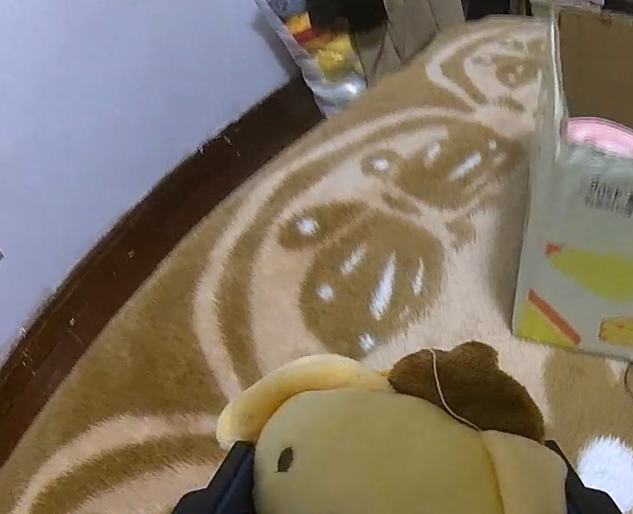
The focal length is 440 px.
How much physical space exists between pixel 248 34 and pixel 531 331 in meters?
1.124

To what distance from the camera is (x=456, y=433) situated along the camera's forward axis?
84 millimetres

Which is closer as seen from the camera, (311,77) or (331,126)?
(331,126)

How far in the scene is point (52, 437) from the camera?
0.210 m

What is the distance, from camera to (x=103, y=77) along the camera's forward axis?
817 millimetres

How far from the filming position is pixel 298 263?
25.1 centimetres

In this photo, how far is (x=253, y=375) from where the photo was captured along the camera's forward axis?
0.693ft

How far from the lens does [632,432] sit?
0.457 feet

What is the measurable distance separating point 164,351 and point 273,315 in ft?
0.215

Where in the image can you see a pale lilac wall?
(45, 46)

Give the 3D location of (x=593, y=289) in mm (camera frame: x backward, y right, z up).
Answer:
(-137, 99, -9)

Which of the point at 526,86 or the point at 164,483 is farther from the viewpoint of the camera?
the point at 526,86

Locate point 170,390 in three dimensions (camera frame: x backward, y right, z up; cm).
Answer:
(-21.3, -7.8, -6.6)

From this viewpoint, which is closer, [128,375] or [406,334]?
[406,334]

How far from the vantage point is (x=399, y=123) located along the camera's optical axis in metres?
0.336

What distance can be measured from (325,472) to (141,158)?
1.029m

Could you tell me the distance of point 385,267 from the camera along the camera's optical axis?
23.5cm

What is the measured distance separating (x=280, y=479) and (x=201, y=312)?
165 millimetres
